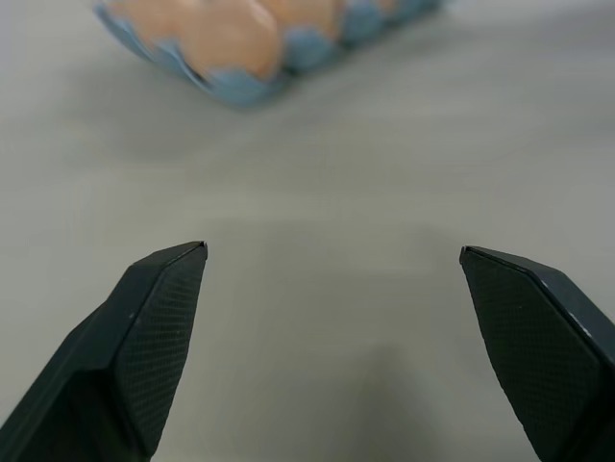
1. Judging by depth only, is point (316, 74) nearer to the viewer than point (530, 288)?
Nope
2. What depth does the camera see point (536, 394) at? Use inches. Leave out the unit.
2.7
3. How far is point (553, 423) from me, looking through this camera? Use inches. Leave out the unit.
2.6
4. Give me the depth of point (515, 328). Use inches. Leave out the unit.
3.0
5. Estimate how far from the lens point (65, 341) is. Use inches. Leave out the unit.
2.4
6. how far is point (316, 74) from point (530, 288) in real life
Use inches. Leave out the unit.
6.9
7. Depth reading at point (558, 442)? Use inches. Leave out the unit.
2.5
